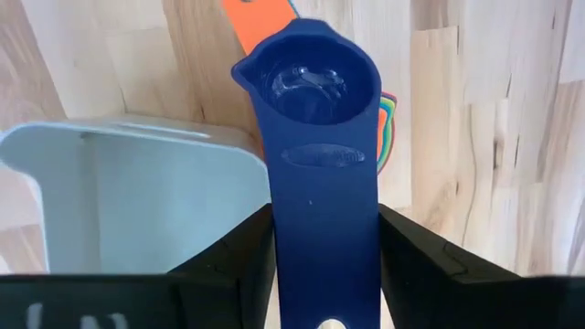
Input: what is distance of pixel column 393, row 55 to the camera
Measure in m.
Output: 0.228
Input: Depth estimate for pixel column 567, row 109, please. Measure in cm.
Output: 25.9
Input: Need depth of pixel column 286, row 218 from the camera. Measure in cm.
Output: 9.0
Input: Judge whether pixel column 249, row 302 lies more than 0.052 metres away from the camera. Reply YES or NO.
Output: YES
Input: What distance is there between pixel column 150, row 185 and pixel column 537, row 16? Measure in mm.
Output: 331
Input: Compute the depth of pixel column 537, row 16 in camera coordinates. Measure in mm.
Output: 230
